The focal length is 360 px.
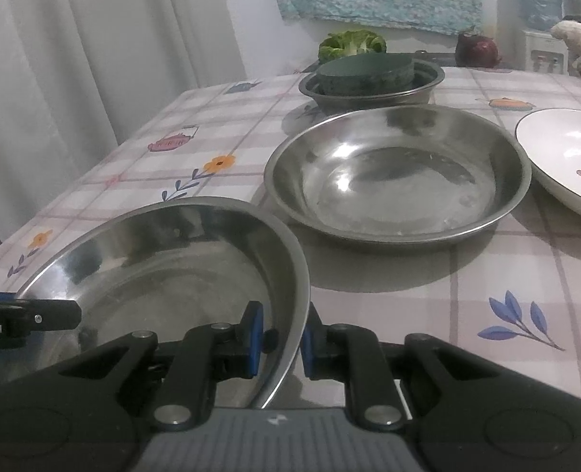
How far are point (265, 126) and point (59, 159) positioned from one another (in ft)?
3.560

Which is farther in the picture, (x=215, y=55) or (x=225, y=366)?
(x=215, y=55)

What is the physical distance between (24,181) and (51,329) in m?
1.218

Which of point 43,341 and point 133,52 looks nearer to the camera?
point 43,341

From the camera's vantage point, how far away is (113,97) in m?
1.299

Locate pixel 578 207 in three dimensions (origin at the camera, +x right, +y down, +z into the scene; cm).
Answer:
(18.3, -1.6, 17.0)

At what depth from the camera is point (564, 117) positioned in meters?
0.254

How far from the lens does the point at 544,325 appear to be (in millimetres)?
148

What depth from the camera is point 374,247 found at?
0.692 feet

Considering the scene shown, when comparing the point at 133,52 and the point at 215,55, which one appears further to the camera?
the point at 215,55

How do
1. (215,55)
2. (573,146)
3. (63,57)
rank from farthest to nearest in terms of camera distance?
1. (215,55)
2. (63,57)
3. (573,146)

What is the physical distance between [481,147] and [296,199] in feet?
0.522

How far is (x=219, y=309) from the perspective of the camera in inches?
6.95

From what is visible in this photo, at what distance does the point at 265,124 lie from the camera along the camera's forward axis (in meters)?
0.431

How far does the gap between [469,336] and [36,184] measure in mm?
1365

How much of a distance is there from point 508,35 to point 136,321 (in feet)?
7.304

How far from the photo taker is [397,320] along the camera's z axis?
0.177 meters

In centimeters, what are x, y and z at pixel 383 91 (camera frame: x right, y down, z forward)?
(9.6, -14.7, 33.5)

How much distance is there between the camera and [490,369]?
0.219ft

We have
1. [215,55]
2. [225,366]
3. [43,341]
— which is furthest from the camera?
[215,55]

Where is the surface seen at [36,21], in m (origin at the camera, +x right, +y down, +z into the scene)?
(-0.938, -0.791, 0.881)

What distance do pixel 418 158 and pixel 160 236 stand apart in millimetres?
218

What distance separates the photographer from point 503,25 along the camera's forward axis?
149.0cm
